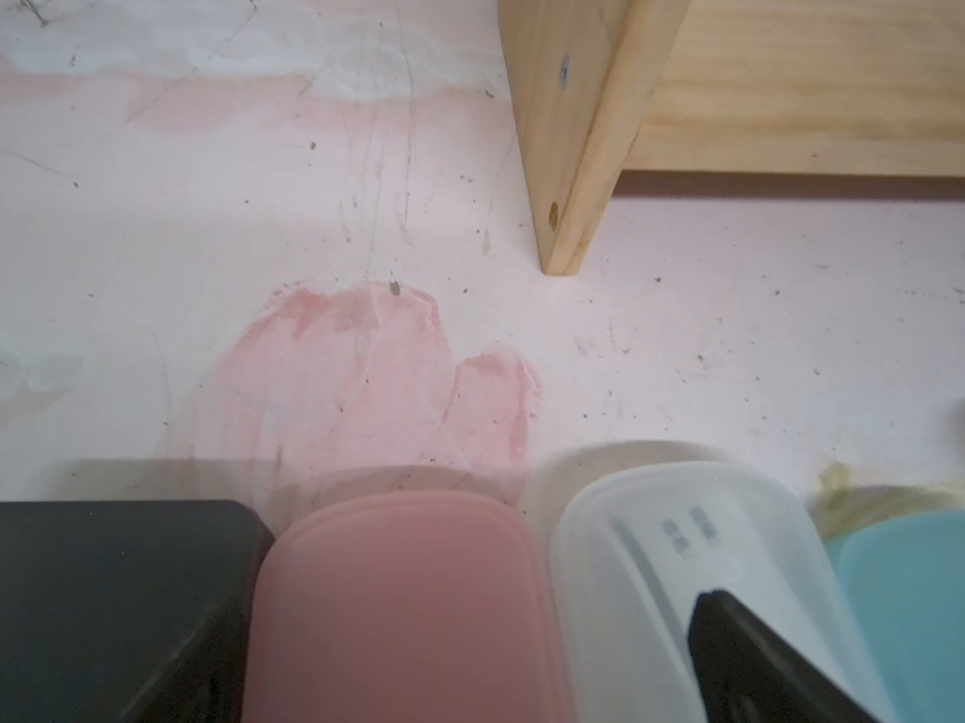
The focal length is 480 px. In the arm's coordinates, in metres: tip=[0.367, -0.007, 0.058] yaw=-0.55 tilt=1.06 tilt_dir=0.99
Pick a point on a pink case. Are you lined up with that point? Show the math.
Pink case: at (401, 635)
Going straight down, the gripper lands at: (463, 632)
Gap right in the picture ≈ -0.016 m
Gap up in the picture ≈ -0.001 m
Picture right, in the arm's axes = (cos(yaw), sin(yaw)) = (cos(-0.55), sin(-0.55)) = (0.853, -0.523)
Picture up, in the arm's axes = (-sin(yaw), cos(yaw)) = (0.523, 0.853)
Move = gap right × picture right + gap up × picture up = -0.016 × (0.853, -0.523) + (-0.001) × (0.523, 0.853) = (-0.014, 0.008) m
Target = tip + move = (0.367, -0.007) + (-0.014, 0.008) = (0.353, 0.001) m
Distance to move = √((-0.014)² + 0.008²) = 0.016 m
Lined up (within 0.02 m)? 0.016 < 0.02, so yes
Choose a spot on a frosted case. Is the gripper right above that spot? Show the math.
Frosted case: at (666, 582)
Going straight down, the gripper lands at: (463, 632)
Gap right in the picture ≈ 0.053 m
Gap up in the picture ≈ 0.010 m
Picture right, in the arm's axes = (cos(yaw), sin(yaw)) = (cos(-0.55), sin(-0.55)) = (0.853, -0.523)
Picture up, in the arm's axes = (-sin(yaw), cos(yaw)) = (0.523, 0.853)
Move = gap right × picture right + gap up × picture up = 0.053 × (0.853, -0.523) + 0.010 × (0.523, 0.853) = (0.050, -0.019) m
Target = tip + move = (0.367, -0.007) + (0.050, -0.019) = (0.417, -0.026) m
Distance to move = √(0.050² + (-0.019)²) = 0.053 m
Lined up (within 0.02 m)? 0.053 ≥ 0.02, so no
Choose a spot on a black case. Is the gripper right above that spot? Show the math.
Black case: at (55, 635)
Going straight down, the gripper lands at: (463, 632)
Gap right in the picture ≈ -0.089 m
Gap up in the picture ≈ -0.002 m
Picture right, in the arm's axes = (cos(yaw), sin(yaw)) = (cos(-0.55), sin(-0.55)) = (0.853, -0.523)
Picture up, in the arm's axes = (-sin(yaw), cos(yaw)) = (0.523, 0.853)
Move = gap right × picture right + gap up × picture up = -0.089 × (0.853, -0.523) + (-0.002) × (0.523, 0.853) = (-0.077, 0.045) m
Target = tip + move = (0.367, -0.007) + (-0.077, 0.045) = (0.290, 0.038) m
Distance to move = √((-0.077)² + 0.045²) = 0.089 m
Lined up (within 0.02 m)? 0.089 ≥ 0.02, so no
